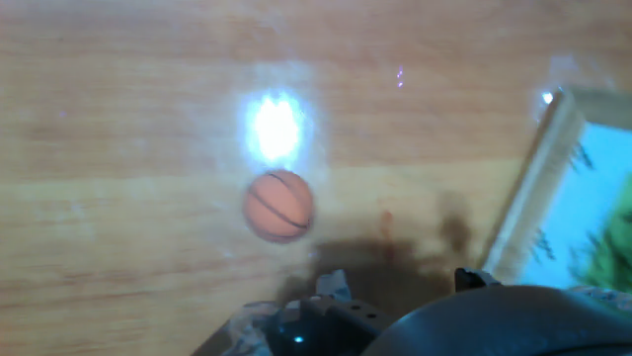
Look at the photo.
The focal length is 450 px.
The small orange basketball width? Give it in mm. Answer: 62
In this picture, how far from the camera is the small orange basketball? Give it in mm. Answer: 407
